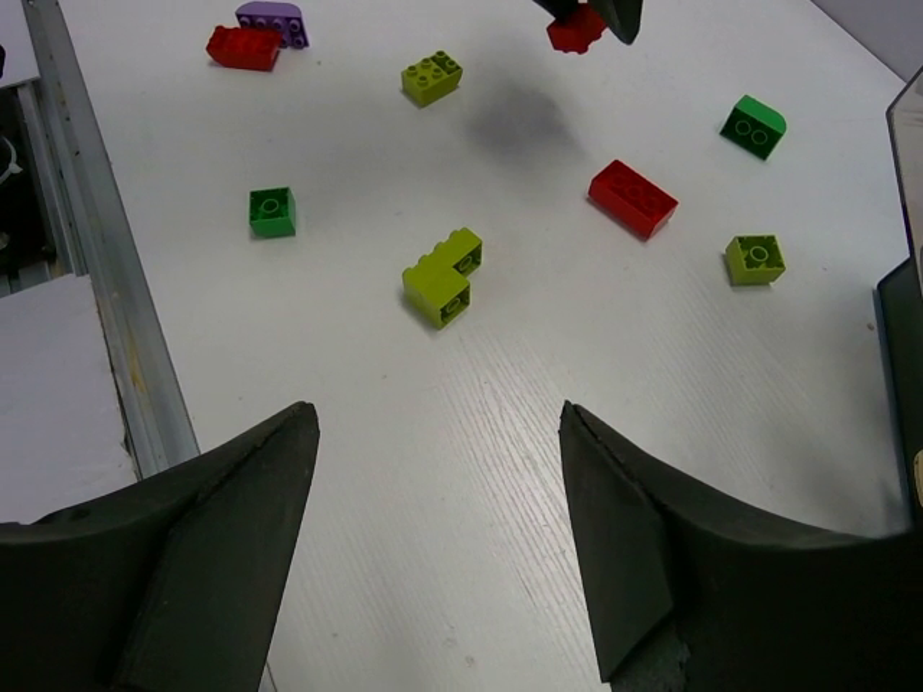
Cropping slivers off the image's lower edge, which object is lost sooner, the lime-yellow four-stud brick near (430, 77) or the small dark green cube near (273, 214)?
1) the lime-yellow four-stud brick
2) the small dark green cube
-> 2)
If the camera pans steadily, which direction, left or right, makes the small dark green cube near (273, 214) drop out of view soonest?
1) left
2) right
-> 2)
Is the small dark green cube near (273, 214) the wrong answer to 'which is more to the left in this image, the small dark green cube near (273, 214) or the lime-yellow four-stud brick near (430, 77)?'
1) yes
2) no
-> 2)
